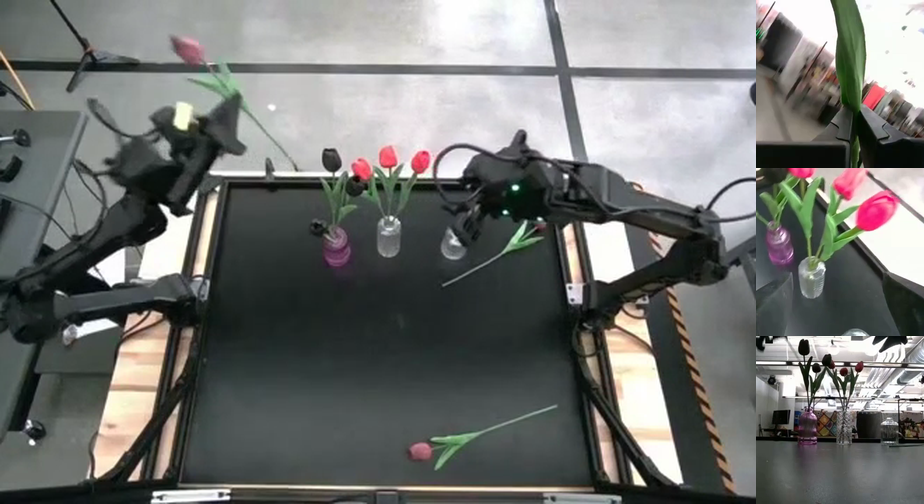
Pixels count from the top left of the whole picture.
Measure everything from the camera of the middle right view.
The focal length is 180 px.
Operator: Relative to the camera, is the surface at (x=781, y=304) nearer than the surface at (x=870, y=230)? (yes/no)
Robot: yes
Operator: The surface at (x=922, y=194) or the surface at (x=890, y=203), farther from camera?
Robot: surface at (x=922, y=194)
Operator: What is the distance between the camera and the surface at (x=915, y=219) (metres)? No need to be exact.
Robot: 1.9
